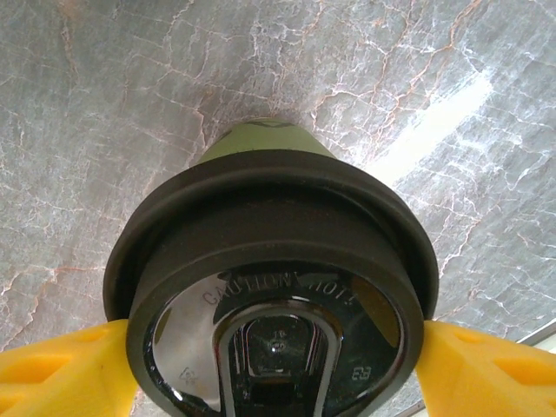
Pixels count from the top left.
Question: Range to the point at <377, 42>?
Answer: 16 centimetres

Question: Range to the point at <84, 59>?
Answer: 16 centimetres

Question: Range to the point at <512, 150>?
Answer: 19 centimetres

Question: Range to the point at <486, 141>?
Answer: 19 centimetres

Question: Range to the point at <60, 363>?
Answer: 7 centimetres

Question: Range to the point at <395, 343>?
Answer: 8 centimetres

